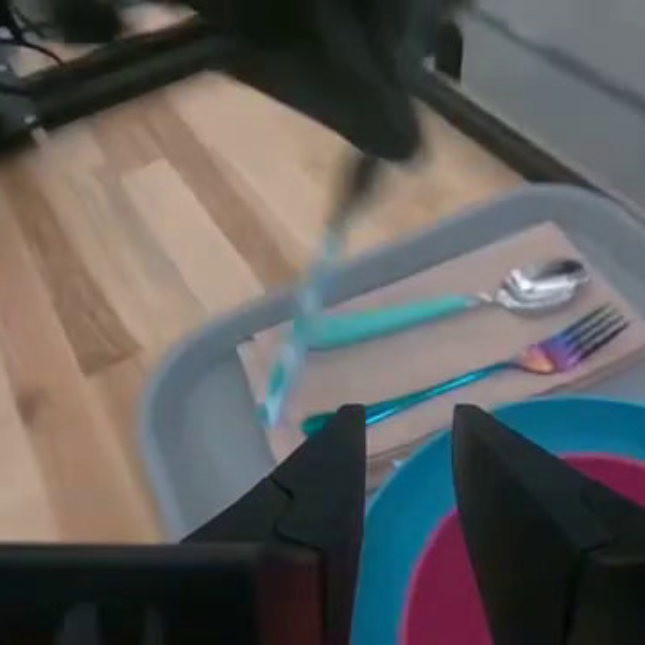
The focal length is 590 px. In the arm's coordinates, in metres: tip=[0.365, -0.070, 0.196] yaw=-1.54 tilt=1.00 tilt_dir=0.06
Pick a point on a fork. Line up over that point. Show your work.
Fork: at (559, 352)
Going straight down, the gripper lands at: (400, 588)
Error right in the picture: about 0.107 m
Error up in the picture: about 0.153 m
Picture right, in the arm's axes = (cos(yaw), sin(yaw)) = (cos(-1.54), sin(-1.54)) = (0.031, -1.000)
Picture up, in the arm's axes = (-sin(yaw), cos(yaw)) = (1.000, 0.031)
Move = error right * picture right + error up * picture up = 0.107 * (0.031, -1.000) + 0.153 * (1.000, 0.031) = (0.156, -0.102) m
Goal = tip + move = (0.365, -0.070) + (0.156, -0.102) = (0.521, -0.172) m
Length of the move = sqrt(0.156^2 + (-0.102)^2) = 0.186 m
Lined up to begin with (within 0.02 m)? 0.186 >= 0.02, so no
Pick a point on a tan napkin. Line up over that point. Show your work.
Tan napkin: at (364, 373)
Going straight down, the gripper lands at: (400, 588)
Error right in the picture: about -0.015 m
Error up in the picture: about 0.143 m
Picture right, in the arm's axes = (cos(yaw), sin(yaw)) = (cos(-1.54), sin(-1.54)) = (0.031, -1.000)
Picture up, in the arm's axes = (-sin(yaw), cos(yaw)) = (1.000, 0.031)
Move = error right * picture right + error up * picture up = -0.015 * (0.031, -1.000) + 0.143 * (1.000, 0.031) = (0.143, 0.019) m
Goal = tip + move = (0.365, -0.070) + (0.143, 0.019) = (0.508, -0.051) m
Length of the move = sqrt(0.143^2 + 0.019^2) = 0.144 m
Lined up to begin with (within 0.02 m)? 0.144 >= 0.02, so no
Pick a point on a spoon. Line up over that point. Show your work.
Spoon: at (540, 287)
Going straight down, the gripper lands at: (400, 588)
Error right in the picture: about 0.103 m
Error up in the picture: about 0.202 m
Picture right, in the arm's axes = (cos(yaw), sin(yaw)) = (cos(-1.54), sin(-1.54)) = (0.031, -1.000)
Picture up, in the arm's axes = (-sin(yaw), cos(yaw)) = (1.000, 0.031)
Move = error right * picture right + error up * picture up = 0.103 * (0.031, -1.000) + 0.202 * (1.000, 0.031) = (0.205, -0.097) m
Goal = tip + move = (0.365, -0.070) + (0.205, -0.097) = (0.570, -0.167) m
Length of the move = sqrt(0.205^2 + (-0.097)^2) = 0.227 m
Lined up to begin with (within 0.02 m)? 0.227 >= 0.02, so no
